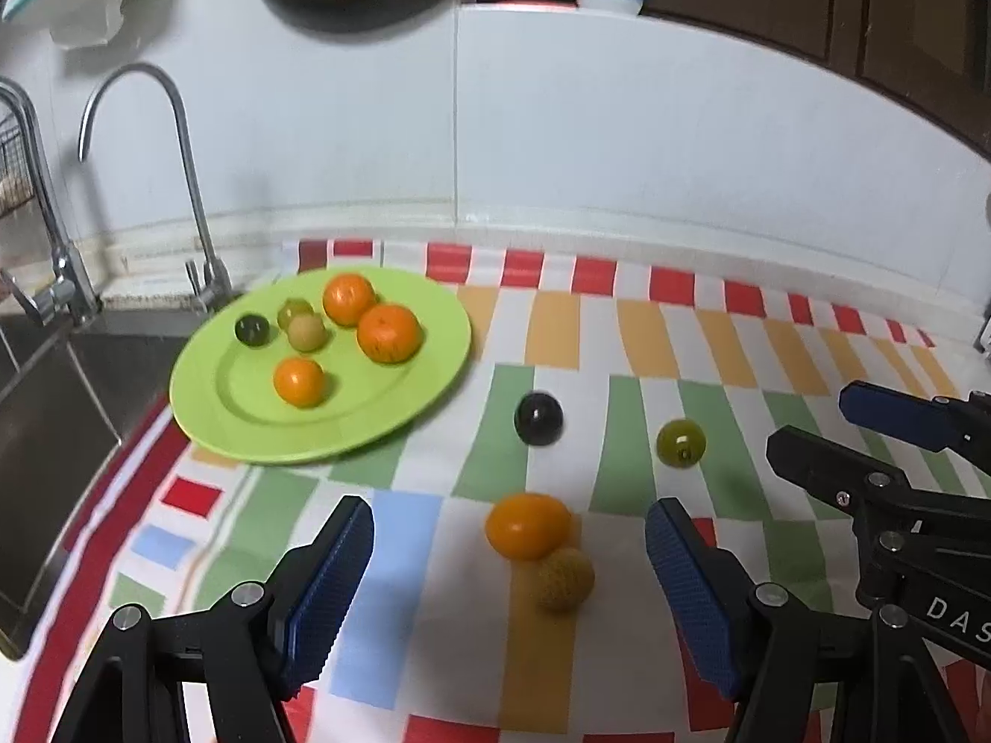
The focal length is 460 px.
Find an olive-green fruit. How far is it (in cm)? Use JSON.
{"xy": [681, 444], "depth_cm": 23.2}
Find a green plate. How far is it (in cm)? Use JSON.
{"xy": [231, 422], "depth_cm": 24.1}
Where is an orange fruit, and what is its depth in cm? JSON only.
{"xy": [529, 526], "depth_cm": 18.5}
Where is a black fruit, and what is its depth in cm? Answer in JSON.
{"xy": [540, 418], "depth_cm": 24.4}
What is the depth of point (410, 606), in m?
0.178
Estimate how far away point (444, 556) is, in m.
0.200
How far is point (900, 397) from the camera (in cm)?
13.1
